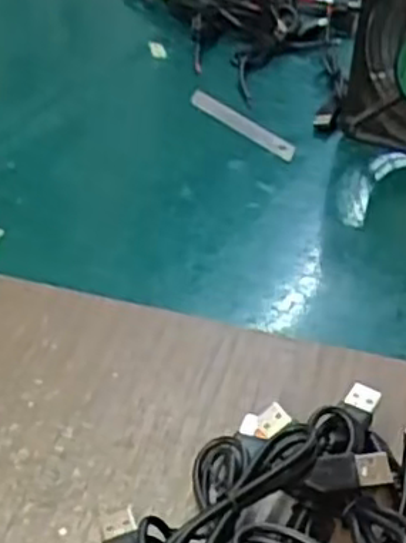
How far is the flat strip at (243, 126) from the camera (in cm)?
57.5
